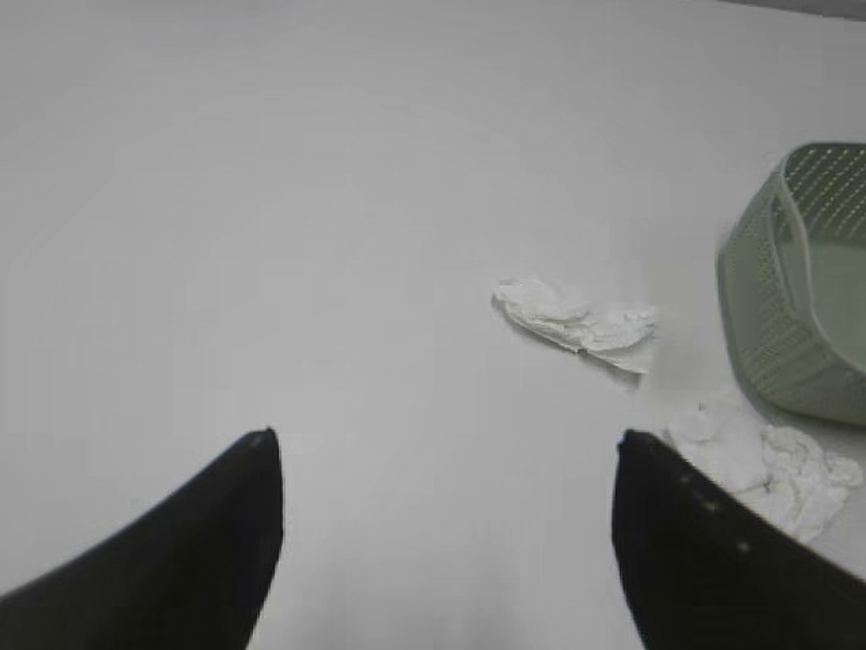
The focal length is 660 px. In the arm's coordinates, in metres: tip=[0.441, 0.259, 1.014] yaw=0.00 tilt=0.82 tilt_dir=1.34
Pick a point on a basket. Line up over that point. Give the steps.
Basket: pixel (792, 260)
Going straight down, the gripper lands at: (320, 569)
Gap right in the picture ≈ 0.249 m
Gap up in the picture ≈ 0.169 m
Picture right, in the arm's axes = (cos(yaw), sin(yaw)) = (cos(0.00), sin(0.00)) = (1.000, 0.000)
Picture up, in the arm's axes = (-sin(yaw), cos(yaw)) = (0.000, 1.000)
Move = gap right * picture right + gap up * picture up = 0.249 * (1.000, 0.000) + 0.169 * (0.000, 1.000) = (0.249, 0.169) m
Target = tip + move = (0.441, 0.259) + (0.249, 0.169) = (0.690, 0.428) m
Length of the move = sqrt(0.249^2 + 0.169^2) = 0.301 m
Lined up before the move (within 0.02 m)? 0.301 >= 0.02, so no
